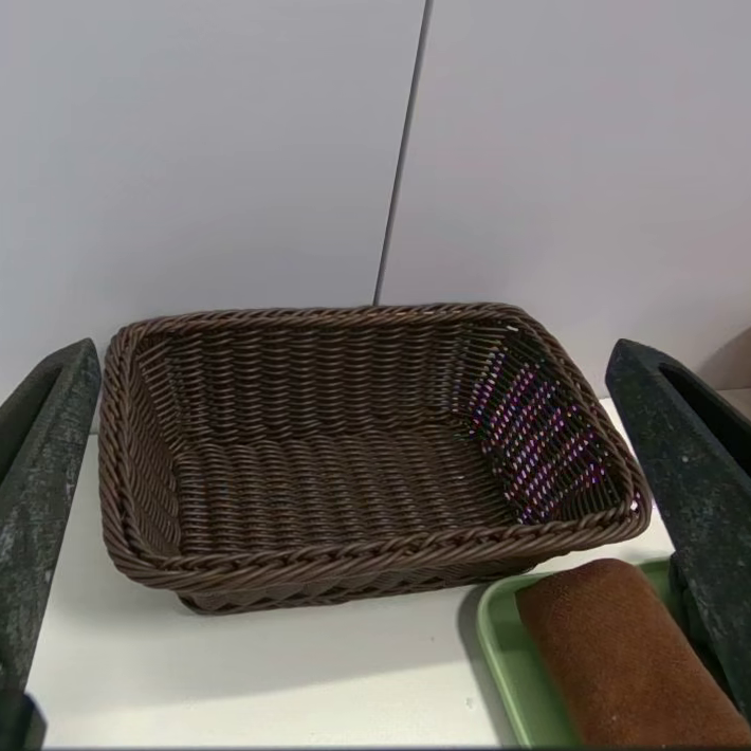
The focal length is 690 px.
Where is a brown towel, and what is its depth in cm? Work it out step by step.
Location: (645, 701)
Opposite edges: (569, 715), (683, 635)
Apparent span = √((683 - 569)² + (715 - 635)²) = 139 px
Actual span ≈ 7.3 cm
Distance = focal length × actual span / apparent span = 690 × 7.3 / 139 = 36.2 cm
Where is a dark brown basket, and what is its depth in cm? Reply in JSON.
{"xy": [368, 451], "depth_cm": 50.8}
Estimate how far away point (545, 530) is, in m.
0.356
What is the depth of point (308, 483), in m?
0.480
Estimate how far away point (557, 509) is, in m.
0.433
